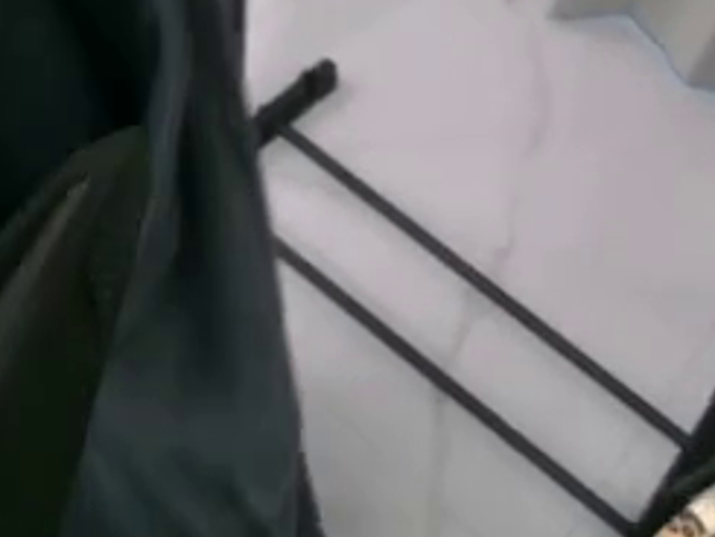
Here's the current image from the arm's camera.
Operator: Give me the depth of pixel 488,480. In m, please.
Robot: 1.12 meters
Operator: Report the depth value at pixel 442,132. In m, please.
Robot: 1.35 meters
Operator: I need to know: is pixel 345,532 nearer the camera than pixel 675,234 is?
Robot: yes
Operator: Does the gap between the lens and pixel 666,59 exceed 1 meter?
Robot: yes
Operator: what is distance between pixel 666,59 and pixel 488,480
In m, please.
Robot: 0.76 meters
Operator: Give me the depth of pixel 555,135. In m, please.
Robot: 1.37 meters
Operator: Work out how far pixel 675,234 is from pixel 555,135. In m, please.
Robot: 0.23 meters
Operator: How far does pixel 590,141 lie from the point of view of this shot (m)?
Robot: 1.38 meters
